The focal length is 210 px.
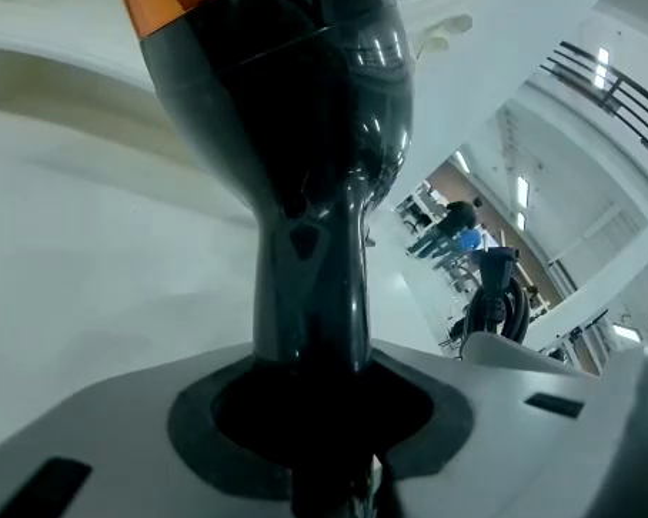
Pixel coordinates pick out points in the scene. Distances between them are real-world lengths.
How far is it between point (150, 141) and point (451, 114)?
1.856 feet

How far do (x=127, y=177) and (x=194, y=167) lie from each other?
82 millimetres

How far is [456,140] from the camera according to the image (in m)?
0.476

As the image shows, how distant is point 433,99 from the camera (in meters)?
0.329

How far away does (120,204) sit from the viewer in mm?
136

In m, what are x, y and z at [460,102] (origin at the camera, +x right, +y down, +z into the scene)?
(0.306, -0.334, 0.357)

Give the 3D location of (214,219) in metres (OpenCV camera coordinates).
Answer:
(-0.113, -0.040, 0.206)

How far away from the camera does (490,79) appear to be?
0.318 meters

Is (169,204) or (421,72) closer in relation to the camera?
(169,204)

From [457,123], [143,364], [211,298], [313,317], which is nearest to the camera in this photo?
[313,317]

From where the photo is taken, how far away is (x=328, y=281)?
0.079 meters

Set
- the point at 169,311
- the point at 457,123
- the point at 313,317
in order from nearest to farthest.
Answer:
1. the point at 313,317
2. the point at 169,311
3. the point at 457,123

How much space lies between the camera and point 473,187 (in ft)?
14.574

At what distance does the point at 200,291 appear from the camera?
0.511 feet

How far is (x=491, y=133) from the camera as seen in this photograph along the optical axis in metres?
2.712

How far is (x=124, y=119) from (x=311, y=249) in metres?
0.278

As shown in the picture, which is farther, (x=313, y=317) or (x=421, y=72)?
(x=421, y=72)

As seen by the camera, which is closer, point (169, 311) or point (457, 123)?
point (169, 311)

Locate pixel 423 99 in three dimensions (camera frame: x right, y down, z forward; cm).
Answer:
(19.1, -29.4, 32.2)

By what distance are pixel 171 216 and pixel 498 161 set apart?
493.0cm

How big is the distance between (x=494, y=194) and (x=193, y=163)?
19.219 feet

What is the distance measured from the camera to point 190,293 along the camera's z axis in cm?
15.0

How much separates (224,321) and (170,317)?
40mm
